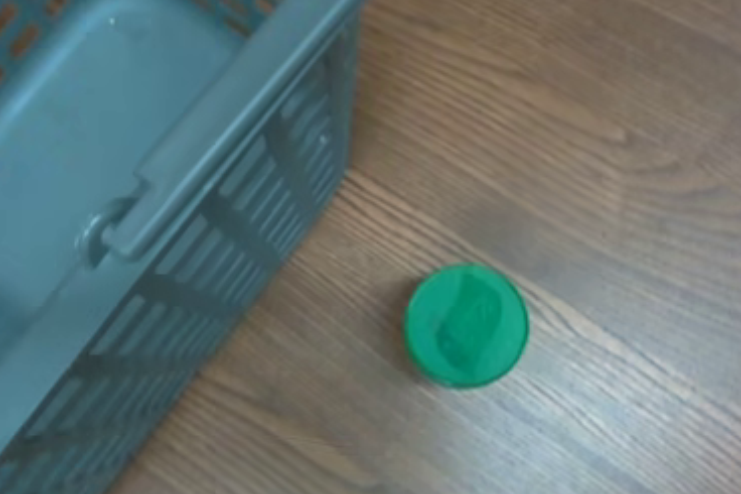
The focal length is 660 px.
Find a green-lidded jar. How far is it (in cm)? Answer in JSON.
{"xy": [468, 311], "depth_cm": 34.9}
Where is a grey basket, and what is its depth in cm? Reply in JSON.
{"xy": [25, 113], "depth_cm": 44.5}
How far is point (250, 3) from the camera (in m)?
0.384
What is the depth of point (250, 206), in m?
0.278
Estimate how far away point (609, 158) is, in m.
0.439
